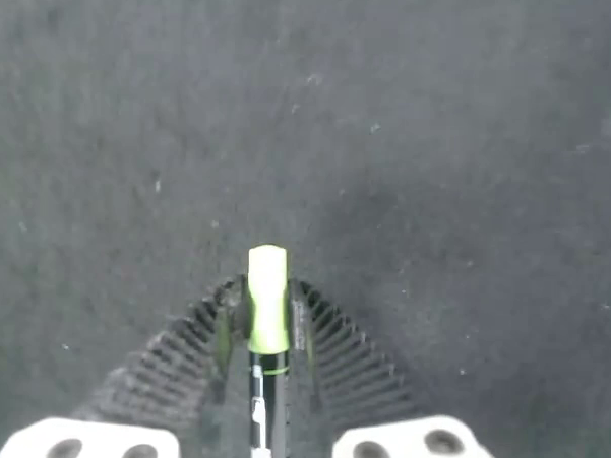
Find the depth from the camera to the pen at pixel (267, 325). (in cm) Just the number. 12.2
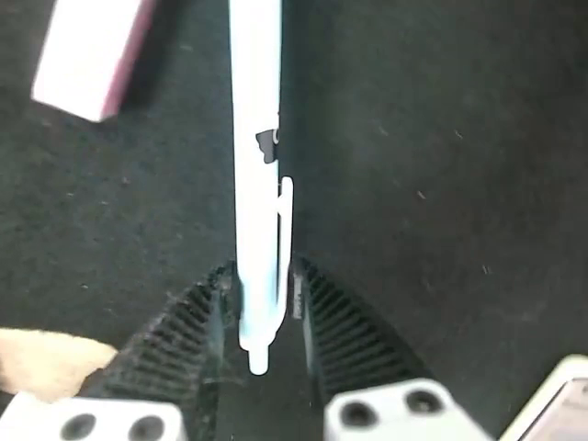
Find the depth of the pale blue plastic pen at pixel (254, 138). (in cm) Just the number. 10.8
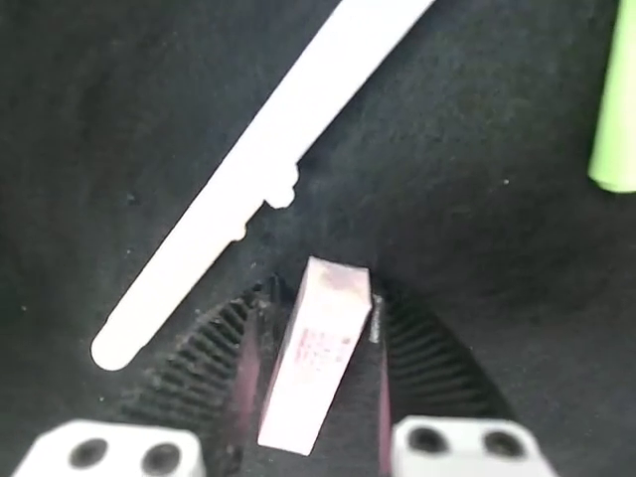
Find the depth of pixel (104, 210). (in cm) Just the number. 11.4
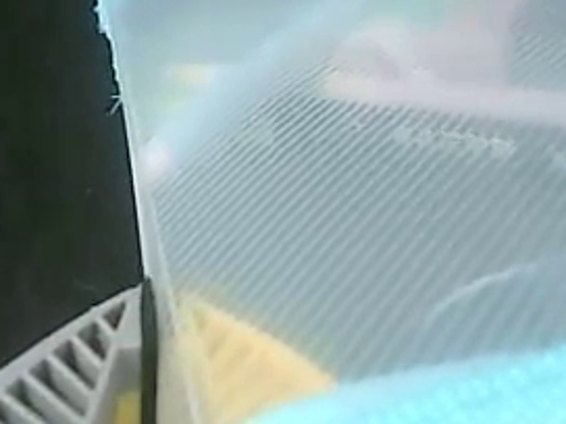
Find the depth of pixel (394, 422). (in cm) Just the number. 9.2
